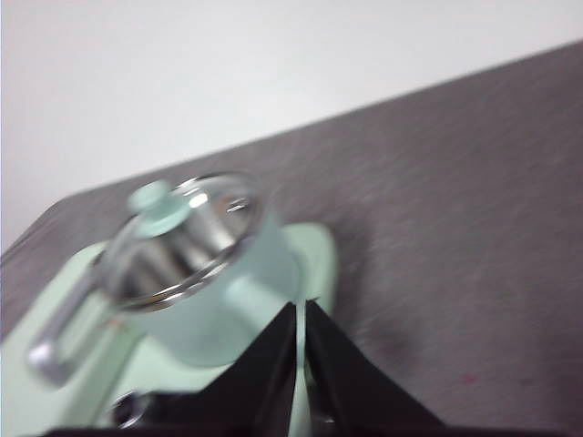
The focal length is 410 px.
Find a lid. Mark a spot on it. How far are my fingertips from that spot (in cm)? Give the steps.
Where the fingertips would meet: pixel (302, 315), depth ≈ 12.3 cm
Lid: pixel (189, 229), depth ≈ 35.8 cm
Forward = object depth - fingertip depth = 35.8 - 12.3 = 23.5 cm
Right of the fingertips ≈ -9.7 cm
Down from the fingertips ≈ -1.9 cm
Total distance = √(forward² + right² + down²) = √(23.5² + (-9.7)² + (-1.9)²) = 25.5 cm
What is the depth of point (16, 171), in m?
1.03
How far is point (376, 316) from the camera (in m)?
0.38
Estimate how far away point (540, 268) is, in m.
0.35
